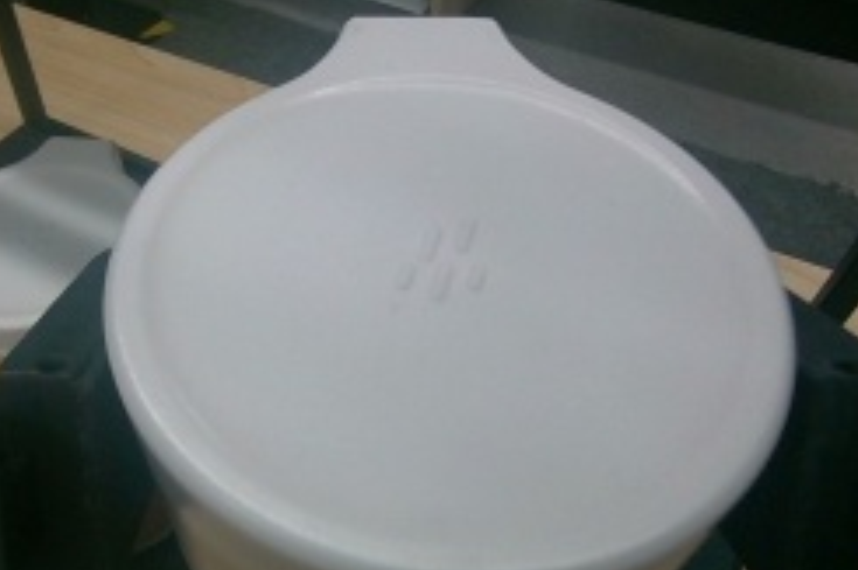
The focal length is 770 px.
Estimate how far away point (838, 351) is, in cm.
7.6
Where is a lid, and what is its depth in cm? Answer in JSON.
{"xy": [450, 316], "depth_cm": 7.2}
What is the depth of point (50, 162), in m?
0.208
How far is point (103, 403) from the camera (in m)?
0.075
